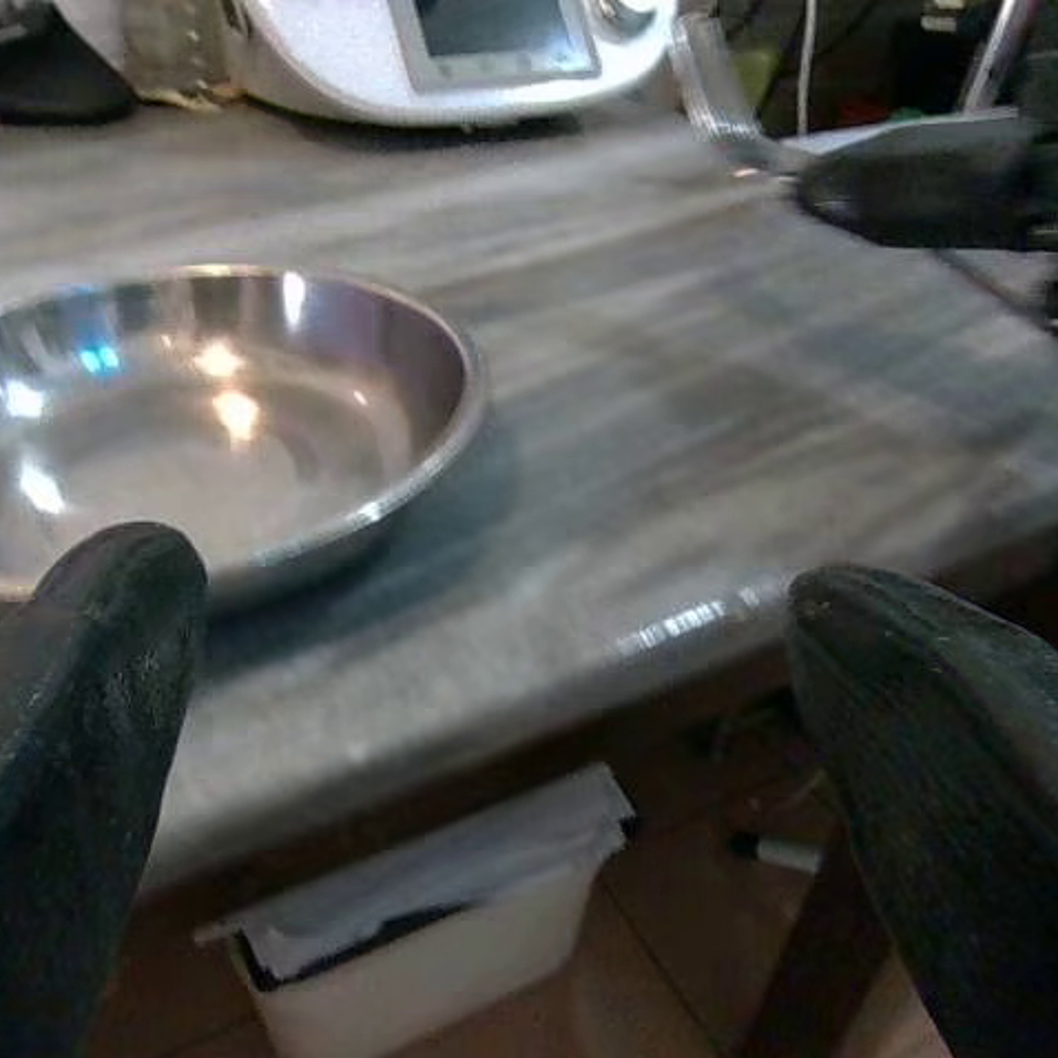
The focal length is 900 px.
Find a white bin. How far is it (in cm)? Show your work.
Location: (364, 961)
Edges: (258, 1006), (603, 862)
Size in pixels = sqrt((603 - 258)**2 + (1006 - 862)**2) = 374 px
Physical size ~ 28.6 cm
Depth = focal length * physical size / size in pixels = 900 * 28.6 / 374 = 68.8 cm
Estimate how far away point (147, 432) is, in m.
0.250
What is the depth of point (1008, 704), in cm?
6.8
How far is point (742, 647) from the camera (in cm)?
19.4
